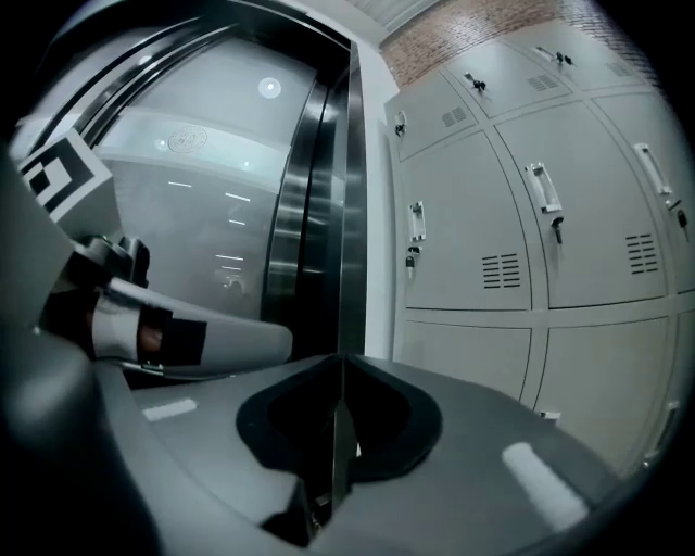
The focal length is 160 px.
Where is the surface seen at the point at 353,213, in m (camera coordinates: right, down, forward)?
(0.015, -0.142, 0.358)

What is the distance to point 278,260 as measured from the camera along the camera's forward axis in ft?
1.47

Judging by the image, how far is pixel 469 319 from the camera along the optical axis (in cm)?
26.5

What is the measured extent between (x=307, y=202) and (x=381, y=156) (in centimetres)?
29.9

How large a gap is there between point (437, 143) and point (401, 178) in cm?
14.4

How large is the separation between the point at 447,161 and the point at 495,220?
202 millimetres

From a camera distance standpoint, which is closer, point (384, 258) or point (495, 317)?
point (495, 317)

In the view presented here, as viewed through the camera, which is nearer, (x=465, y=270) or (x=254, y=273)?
(x=465, y=270)

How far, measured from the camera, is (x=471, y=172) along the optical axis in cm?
27.7

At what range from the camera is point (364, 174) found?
1.313 feet

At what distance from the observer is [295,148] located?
1.692 ft

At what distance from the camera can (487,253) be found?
253 mm

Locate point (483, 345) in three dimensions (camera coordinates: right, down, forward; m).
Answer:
(0.249, 0.128, 0.234)

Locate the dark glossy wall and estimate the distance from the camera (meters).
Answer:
[315, 197], 0.476 meters

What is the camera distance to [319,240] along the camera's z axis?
0.41 m

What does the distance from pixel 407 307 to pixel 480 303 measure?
16.5cm

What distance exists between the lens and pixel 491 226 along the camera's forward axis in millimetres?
248
